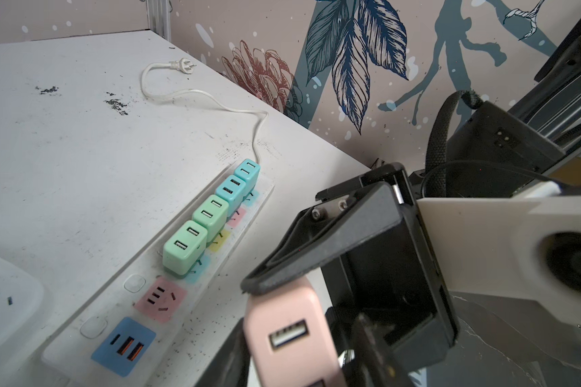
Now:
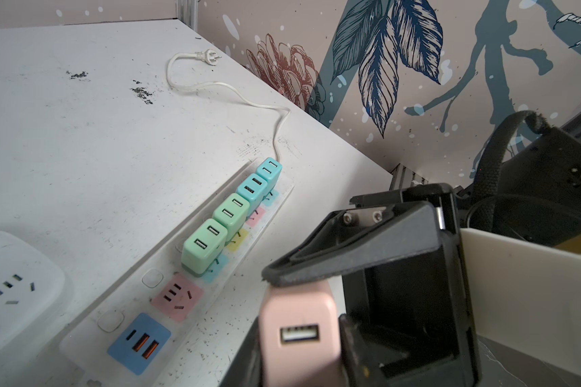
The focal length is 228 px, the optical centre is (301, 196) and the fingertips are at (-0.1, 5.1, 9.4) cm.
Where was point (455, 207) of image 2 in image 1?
[408, 182]
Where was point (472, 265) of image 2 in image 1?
[432, 229]
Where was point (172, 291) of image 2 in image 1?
[156, 294]
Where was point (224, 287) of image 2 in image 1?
[208, 287]
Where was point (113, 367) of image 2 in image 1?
[99, 372]
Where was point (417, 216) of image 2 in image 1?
[377, 197]
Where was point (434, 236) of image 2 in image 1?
[395, 211]
